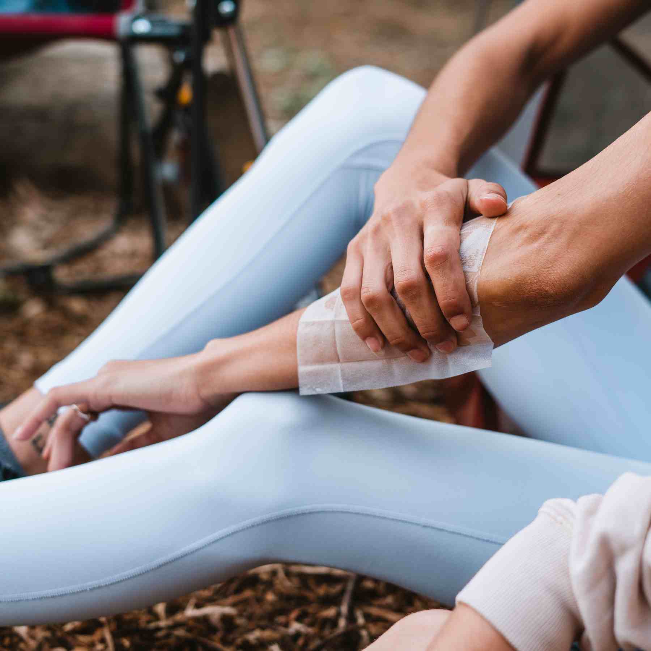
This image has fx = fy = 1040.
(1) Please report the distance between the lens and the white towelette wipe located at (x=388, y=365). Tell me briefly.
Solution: Its depth is about 775 mm.
